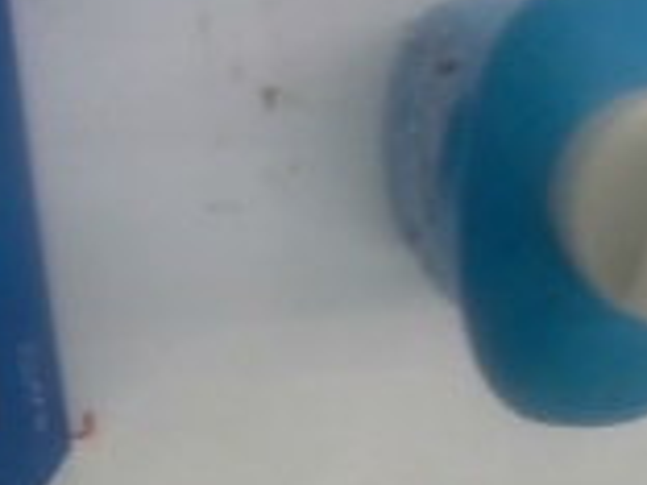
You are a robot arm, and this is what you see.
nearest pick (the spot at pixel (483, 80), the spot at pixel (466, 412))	The spot at pixel (483, 80)
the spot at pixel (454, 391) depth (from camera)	32.6 cm
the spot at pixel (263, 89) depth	30.2 cm
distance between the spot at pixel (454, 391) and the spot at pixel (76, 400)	13.5 cm
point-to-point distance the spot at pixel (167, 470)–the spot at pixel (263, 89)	14.2 cm
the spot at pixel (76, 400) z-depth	32.3 cm
